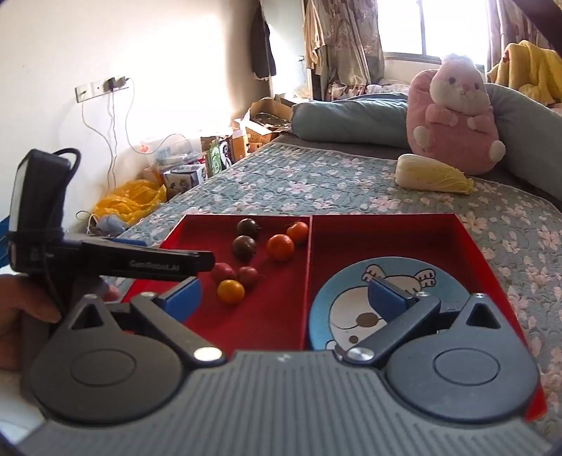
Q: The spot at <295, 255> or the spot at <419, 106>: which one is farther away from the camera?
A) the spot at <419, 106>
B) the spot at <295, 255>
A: A
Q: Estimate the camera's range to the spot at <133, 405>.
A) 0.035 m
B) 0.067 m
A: A
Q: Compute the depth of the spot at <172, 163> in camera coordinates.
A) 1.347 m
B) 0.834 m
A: A
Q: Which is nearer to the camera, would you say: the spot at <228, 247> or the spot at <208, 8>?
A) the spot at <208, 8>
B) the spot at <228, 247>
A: B
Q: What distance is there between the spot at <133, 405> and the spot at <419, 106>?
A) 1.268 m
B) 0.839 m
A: B
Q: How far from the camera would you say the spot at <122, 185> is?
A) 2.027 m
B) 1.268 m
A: B
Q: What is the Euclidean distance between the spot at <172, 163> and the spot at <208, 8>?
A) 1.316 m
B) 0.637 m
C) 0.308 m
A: A
